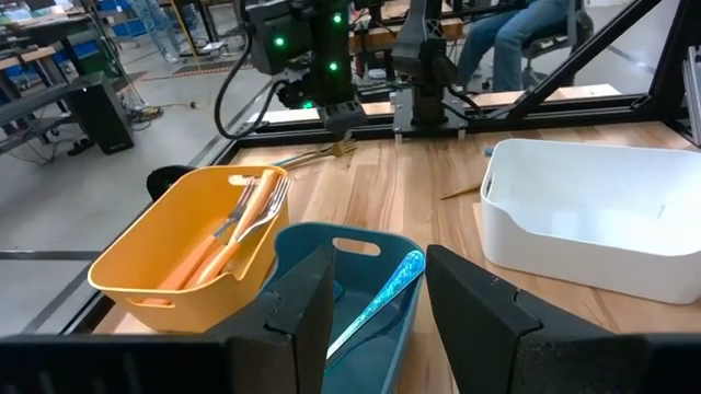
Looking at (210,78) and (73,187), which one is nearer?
(73,187)

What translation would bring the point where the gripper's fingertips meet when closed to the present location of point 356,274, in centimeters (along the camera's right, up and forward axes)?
(-0.6, -5.4, 23.8)

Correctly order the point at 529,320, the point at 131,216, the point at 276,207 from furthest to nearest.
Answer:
the point at 131,216 > the point at 276,207 > the point at 529,320

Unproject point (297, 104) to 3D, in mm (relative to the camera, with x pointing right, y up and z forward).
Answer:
(-77, 132, 492)

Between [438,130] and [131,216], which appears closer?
[438,130]

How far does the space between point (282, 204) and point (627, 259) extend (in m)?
0.337

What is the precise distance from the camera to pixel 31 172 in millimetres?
2935

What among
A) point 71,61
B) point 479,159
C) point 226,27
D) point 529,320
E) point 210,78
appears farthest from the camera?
point 226,27

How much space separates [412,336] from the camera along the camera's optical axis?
12.44 inches

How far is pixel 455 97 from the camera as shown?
668 mm

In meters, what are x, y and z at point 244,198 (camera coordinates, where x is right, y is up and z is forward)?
(-0.138, 0.002, 0.453)

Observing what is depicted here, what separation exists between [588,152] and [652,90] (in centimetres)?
29.7

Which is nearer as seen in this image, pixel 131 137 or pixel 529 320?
pixel 529 320

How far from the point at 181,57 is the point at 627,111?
583.0 cm

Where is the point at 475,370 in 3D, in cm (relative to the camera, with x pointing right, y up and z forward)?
(2.6, -3.6, 7.5)

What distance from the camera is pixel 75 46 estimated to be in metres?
3.421

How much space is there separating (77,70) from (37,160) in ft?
3.169

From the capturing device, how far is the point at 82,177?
271.8 cm

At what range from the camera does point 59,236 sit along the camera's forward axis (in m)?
2.085

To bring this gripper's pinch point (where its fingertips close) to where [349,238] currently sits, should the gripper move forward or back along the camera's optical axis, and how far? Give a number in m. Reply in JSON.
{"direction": "forward", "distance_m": 0.221}

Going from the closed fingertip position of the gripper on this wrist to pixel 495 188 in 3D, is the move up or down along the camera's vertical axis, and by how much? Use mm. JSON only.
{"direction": "up", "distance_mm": 32}

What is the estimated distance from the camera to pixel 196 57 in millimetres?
5103

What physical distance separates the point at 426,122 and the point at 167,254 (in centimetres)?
44.9

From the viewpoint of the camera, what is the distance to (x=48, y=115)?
345.0 cm

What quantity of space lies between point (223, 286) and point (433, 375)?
19.1 centimetres

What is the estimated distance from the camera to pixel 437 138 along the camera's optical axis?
61.8 centimetres

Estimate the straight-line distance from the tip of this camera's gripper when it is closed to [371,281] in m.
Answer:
0.242
